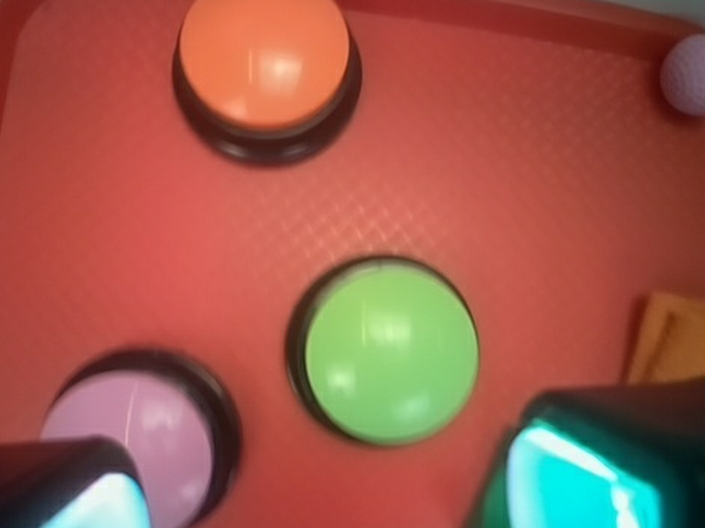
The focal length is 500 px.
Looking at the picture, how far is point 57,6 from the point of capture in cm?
23.0

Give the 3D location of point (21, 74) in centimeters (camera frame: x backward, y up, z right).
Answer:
(-22.5, 9.2, -15.8)

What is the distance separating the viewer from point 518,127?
9.92 inches

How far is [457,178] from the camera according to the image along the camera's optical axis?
24.5 centimetres

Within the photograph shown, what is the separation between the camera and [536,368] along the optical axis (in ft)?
0.789

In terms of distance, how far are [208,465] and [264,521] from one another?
0.050 meters

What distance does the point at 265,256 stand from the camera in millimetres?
230

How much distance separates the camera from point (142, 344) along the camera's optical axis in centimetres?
22.0

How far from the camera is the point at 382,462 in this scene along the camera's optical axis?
22.7 cm

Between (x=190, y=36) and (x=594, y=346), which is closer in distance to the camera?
(x=190, y=36)

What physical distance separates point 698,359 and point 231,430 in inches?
8.30

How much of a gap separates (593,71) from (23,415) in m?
0.330

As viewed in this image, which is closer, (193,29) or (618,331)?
(193,29)

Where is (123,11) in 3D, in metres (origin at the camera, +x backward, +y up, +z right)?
(-0.234, 0.123, -0.111)

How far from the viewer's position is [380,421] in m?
0.196

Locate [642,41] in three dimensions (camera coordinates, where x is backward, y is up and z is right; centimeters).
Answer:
(-25.6, 11.7, 15.2)

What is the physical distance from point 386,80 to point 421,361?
13.9 cm

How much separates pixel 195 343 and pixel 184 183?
0.075 metres

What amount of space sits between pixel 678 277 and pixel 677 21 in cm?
13.4

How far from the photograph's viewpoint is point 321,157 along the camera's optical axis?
0.780 feet

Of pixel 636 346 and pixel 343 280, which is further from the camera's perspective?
pixel 636 346
